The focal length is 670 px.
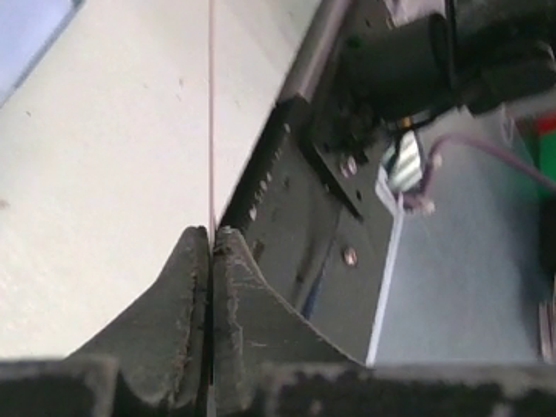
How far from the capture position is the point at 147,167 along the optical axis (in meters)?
0.28

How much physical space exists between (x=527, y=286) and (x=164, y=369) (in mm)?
666

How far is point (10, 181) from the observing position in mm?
221

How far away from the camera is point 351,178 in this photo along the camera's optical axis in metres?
0.41

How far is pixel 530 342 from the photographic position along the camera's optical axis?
65.6 centimetres

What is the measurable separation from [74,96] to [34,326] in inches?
3.54

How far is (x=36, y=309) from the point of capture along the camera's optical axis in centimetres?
22.0

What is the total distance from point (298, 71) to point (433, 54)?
0.265ft

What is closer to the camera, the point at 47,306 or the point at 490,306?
the point at 47,306

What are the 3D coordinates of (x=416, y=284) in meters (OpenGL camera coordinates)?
(0.093, -0.052, -0.472)

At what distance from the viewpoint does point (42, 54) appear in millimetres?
228

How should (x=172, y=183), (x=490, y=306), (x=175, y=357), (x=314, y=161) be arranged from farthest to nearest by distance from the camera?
1. (x=490, y=306)
2. (x=314, y=161)
3. (x=172, y=183)
4. (x=175, y=357)

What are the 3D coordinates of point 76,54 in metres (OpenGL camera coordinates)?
(-0.081, 0.062, -0.257)

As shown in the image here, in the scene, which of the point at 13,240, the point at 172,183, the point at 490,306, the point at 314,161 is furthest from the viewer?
the point at 490,306

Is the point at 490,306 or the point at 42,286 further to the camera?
the point at 490,306

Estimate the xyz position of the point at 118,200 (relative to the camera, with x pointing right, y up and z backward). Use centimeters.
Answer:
(-6.4, 0.4, -26.1)

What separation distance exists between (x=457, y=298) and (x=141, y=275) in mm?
328

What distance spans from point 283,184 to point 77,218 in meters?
0.14

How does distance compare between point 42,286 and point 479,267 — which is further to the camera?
point 479,267

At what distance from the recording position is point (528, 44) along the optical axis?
367mm

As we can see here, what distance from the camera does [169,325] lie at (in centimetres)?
9.0

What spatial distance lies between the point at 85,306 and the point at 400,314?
0.25 metres

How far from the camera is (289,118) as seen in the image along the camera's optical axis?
1.246 ft
